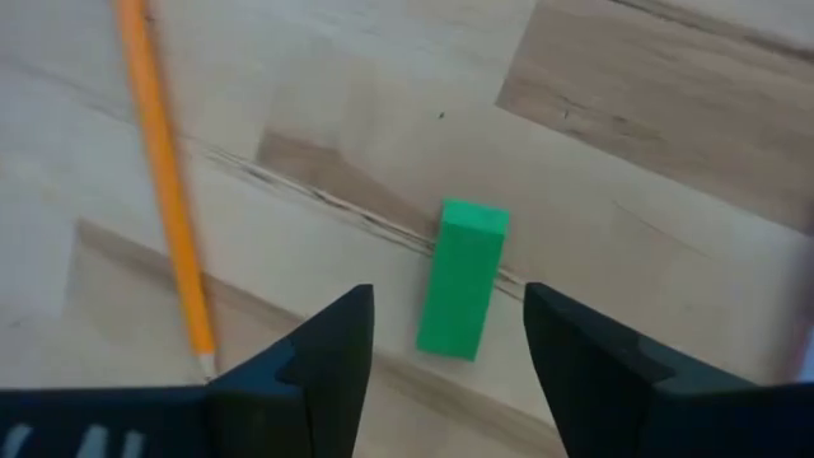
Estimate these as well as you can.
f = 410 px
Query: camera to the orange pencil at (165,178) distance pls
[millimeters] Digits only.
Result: 134
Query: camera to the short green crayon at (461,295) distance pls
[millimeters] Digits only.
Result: 129
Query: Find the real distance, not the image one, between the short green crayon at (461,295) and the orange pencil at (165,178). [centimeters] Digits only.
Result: 10.3
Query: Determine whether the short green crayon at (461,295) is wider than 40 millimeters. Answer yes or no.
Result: no
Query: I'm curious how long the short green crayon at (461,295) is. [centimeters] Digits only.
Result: 5.1
